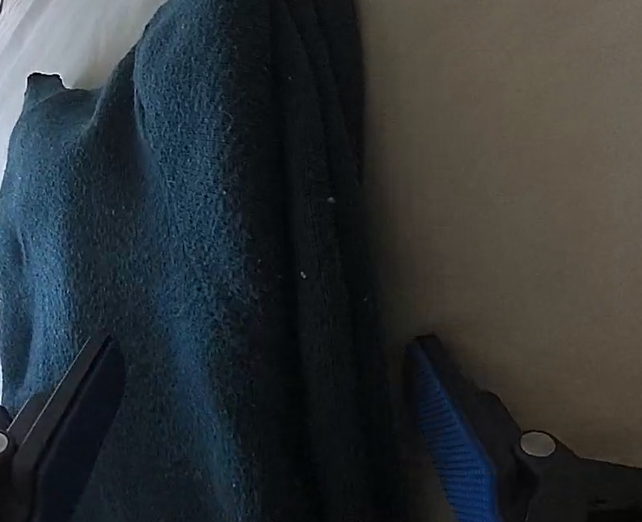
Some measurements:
1. Which is nearest the camera out of pixel x=636, y=354 and pixel x=238, y=140?
pixel x=636, y=354
2. Is pixel x=475, y=57 in front of pixel x=100, y=60, as seen from the camera?
yep
3. For this image, determine the depth of pixel x=445, y=448. (Unit: centimetres) Round it. Write numbers in words.
nine centimetres
4. Give me the depth of pixel x=409, y=470. (Unit: centimetres) Round it. Write numbers in words.
twelve centimetres
5. is the camera less than 20 centimetres away from pixel x=82, y=19
nope
